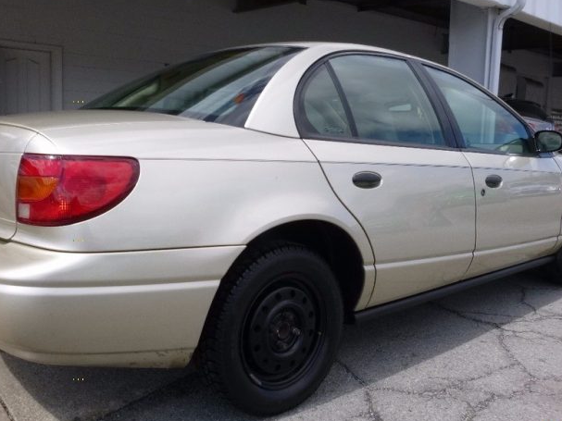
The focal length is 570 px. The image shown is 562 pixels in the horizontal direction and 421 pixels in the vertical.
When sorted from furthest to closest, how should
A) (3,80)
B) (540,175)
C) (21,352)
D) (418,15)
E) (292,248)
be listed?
(418,15), (3,80), (540,175), (292,248), (21,352)

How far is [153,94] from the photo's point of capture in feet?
9.59

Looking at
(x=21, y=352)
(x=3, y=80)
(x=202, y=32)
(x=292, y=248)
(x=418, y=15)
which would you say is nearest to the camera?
(x=21, y=352)

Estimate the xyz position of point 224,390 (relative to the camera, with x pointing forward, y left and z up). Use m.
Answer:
(2.31, 0.23, -0.72)

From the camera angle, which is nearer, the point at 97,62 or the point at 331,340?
the point at 331,340

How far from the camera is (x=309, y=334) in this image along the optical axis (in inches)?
102

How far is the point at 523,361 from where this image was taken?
3.29 meters

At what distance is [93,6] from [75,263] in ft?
23.7

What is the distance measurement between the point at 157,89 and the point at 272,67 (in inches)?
27.1

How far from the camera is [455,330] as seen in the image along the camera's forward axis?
3714 millimetres

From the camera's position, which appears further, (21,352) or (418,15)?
(418,15)

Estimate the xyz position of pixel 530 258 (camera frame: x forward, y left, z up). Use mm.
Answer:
(4027, -1710, -329)

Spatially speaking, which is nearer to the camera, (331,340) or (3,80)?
(331,340)

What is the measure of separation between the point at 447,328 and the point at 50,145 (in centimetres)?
276

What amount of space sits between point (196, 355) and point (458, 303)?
8.39ft

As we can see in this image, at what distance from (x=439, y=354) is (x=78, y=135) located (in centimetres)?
234

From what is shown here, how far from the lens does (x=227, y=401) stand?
7.99ft

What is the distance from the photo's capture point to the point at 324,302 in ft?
8.55

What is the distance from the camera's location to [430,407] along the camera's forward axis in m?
2.73

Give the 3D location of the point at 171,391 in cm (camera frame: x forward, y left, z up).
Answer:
(275, 52, -87)

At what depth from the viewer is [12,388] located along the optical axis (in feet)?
8.71

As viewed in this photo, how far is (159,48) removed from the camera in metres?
8.89

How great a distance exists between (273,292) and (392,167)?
88 cm
